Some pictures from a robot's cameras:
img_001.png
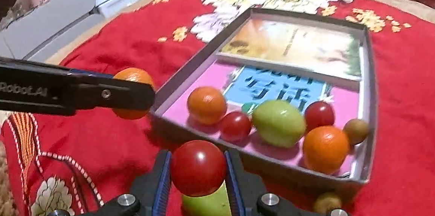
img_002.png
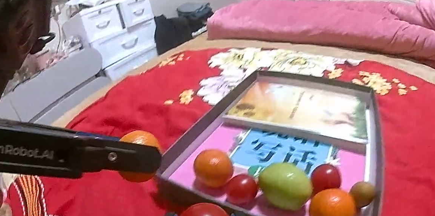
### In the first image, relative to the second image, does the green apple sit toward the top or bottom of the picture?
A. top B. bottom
A.

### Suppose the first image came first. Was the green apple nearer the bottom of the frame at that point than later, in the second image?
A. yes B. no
B.

